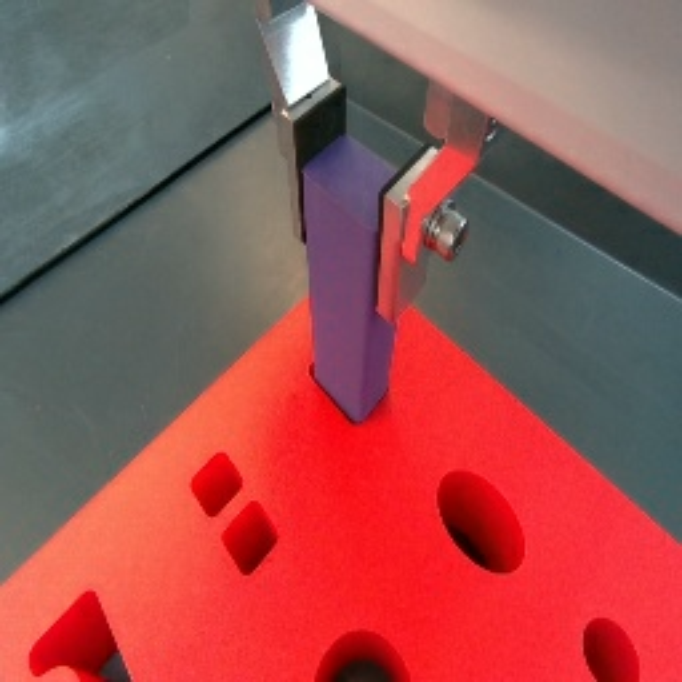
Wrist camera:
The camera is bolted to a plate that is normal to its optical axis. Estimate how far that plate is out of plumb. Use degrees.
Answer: about 52 deg
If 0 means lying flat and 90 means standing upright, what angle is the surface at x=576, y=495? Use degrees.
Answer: about 1 deg
